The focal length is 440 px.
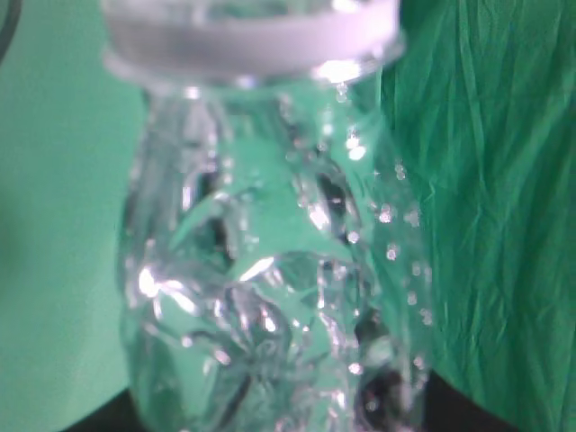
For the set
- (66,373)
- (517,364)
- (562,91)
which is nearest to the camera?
(66,373)

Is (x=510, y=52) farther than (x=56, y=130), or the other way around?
(x=510, y=52)

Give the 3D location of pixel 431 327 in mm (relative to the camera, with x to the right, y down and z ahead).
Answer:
(135, 120, 422)

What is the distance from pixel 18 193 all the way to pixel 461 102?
333 millimetres

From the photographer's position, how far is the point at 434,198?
40.3cm

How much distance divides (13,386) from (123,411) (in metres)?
0.142

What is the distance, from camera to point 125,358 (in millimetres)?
212

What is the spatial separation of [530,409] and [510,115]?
0.253 metres

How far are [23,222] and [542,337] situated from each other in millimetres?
389

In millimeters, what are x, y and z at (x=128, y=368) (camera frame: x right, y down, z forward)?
(-78, 81, 214)

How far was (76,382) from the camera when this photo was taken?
0.642 ft

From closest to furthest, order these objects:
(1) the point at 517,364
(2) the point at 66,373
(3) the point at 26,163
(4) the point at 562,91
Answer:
(3) the point at 26,163, (2) the point at 66,373, (4) the point at 562,91, (1) the point at 517,364

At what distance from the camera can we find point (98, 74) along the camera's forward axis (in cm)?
18.9

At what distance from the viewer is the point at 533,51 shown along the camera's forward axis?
34.3cm

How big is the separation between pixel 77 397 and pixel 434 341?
1.076 feet

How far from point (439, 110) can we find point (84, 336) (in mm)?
322

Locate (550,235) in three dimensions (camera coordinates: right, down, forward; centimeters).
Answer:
(21.0, 2.8, 36.0)

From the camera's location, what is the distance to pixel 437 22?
0.373m

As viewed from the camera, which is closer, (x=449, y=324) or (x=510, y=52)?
(x=510, y=52)

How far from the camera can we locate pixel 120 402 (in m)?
0.070

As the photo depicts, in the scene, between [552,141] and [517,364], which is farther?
[517,364]

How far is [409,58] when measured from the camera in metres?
0.390

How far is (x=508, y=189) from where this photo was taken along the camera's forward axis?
0.370m
